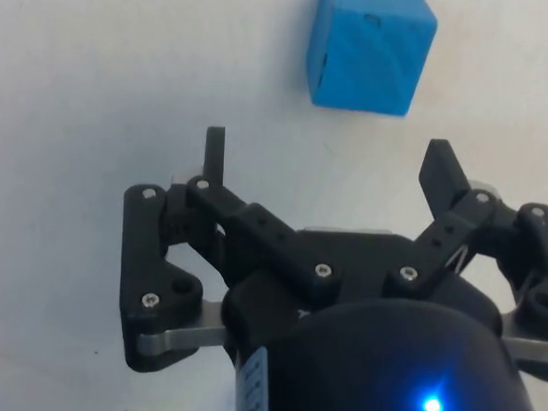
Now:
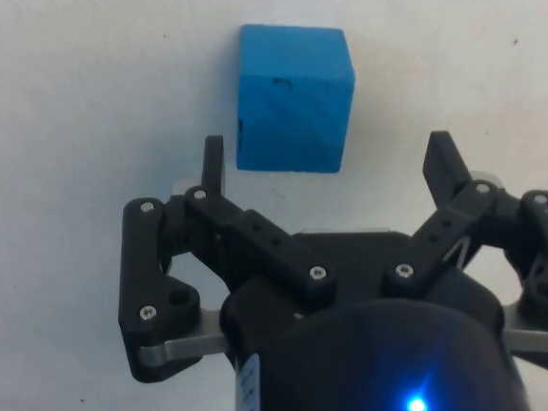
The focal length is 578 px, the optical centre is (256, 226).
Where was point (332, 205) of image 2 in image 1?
[376, 163]
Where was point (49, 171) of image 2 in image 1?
[114, 103]
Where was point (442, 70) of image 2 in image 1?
[500, 37]
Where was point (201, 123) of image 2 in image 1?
[269, 68]
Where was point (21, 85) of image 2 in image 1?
[106, 12]
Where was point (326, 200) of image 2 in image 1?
[371, 158]
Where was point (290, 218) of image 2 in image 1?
[334, 174]
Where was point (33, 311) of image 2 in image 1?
[68, 250]
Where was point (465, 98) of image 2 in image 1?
[516, 67]
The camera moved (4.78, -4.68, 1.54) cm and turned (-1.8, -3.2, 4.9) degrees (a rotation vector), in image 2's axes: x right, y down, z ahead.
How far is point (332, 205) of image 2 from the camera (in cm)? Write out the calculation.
Match in image 1: (376, 163)
Lens distortion: small
With the camera's turn undone = (376, 163) rotated by (1.8, 3.2, -4.9) degrees = (404, 132)
Parallax in y = 132 - 205 = -73 px
Pixels from centre = 132 - 226 = -94 px
Depth = (focal length · move down - pixels from centre · move ahead) / parallax = (578 · (-4.68) - (-94) · 1.54) / (-73) = (-2705.04 - (-144.76)) / (-73) = -2560.28 / (-73) = 35.1 cm
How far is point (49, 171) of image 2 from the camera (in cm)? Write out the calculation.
Match in image 1: (114, 103)
Lens distortion: small
With the camera's turn undone = (114, 103) rotated by (1.8, 3.2, -4.9) degrees = (136, 97)
Parallax in x = 136 - 49 = 87 px
Pixels from centre = 136 - 256 = -120 px
Depth = (focal length · move right - pixels from centre · move ahead) / parallax = (578 · 4.78 - (-120) · 1.54) / 87 = (2762.84 - (-184.8)) / 87 = 2947.64 / 87 = 33.9 cm
